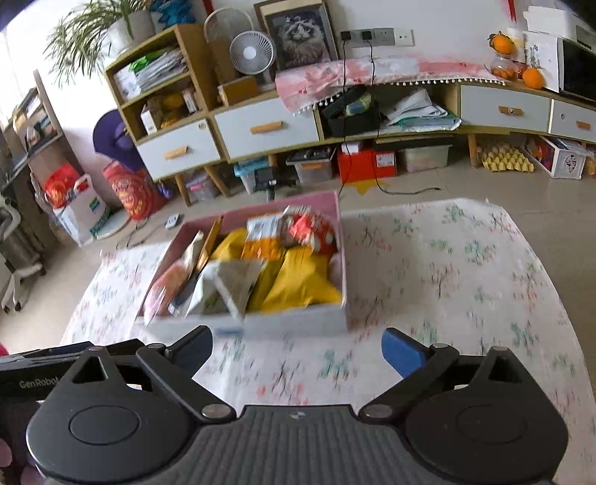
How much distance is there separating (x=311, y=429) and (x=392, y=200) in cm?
97.3

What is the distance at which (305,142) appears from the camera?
0.95m

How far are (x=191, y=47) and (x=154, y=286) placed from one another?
94.7 cm

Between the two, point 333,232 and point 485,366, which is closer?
point 485,366

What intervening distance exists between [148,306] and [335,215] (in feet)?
0.90

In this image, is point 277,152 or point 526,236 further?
point 277,152

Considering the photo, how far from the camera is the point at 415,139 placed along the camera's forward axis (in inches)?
35.16

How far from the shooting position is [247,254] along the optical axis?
0.31 metres

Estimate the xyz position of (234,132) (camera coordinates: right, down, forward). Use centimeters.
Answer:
(-24.0, -48.9, 93.0)

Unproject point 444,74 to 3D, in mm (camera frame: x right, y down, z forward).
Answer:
(508, -659, 696)

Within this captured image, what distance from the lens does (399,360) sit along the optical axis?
11.1cm

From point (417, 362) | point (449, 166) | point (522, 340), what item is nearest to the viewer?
point (417, 362)

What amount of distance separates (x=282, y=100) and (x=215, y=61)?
0.34 m

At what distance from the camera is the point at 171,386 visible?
0.210 ft

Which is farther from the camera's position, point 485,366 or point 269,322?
point 269,322

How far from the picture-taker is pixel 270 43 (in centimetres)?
76.3

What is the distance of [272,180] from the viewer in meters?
0.98

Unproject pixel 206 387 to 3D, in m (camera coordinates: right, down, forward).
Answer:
(-0.097, 0.129, 0.257)

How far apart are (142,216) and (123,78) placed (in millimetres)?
730

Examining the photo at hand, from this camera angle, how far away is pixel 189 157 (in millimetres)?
1004

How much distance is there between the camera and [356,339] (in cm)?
26.1

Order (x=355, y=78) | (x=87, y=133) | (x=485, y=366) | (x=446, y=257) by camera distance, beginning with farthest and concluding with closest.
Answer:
(x=87, y=133) > (x=355, y=78) > (x=446, y=257) > (x=485, y=366)

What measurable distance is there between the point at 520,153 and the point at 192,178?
1569 mm
